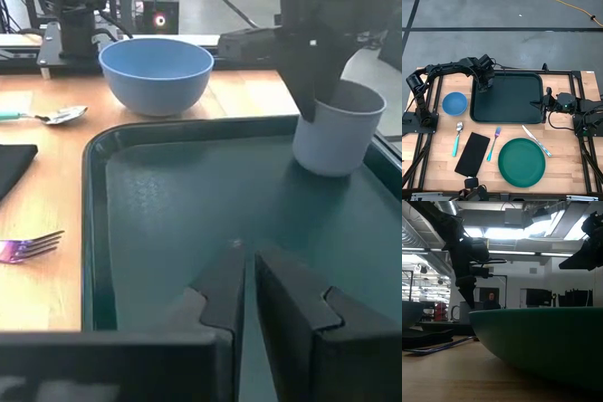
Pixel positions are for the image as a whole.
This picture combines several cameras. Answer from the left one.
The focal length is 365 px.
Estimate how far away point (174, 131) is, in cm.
44.1
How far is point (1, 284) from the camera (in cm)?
28.0
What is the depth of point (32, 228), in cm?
32.8
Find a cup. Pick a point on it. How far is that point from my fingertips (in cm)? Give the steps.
Where the fingertips would meet: pixel (252, 262), depth ≈ 10.9 cm
Cup: pixel (337, 132), depth ≈ 38.8 cm
Ahead = object depth − fingertip depth = 38.8 − 10.9 = 27.9 cm
Right of the fingertips ≈ 11.8 cm
Down from the fingertips ≈ -9.1 cm
Distance = √(ahead² + right² + down²) = √(27.9² + 11.8² + (-9.1)²) = 31.6 cm
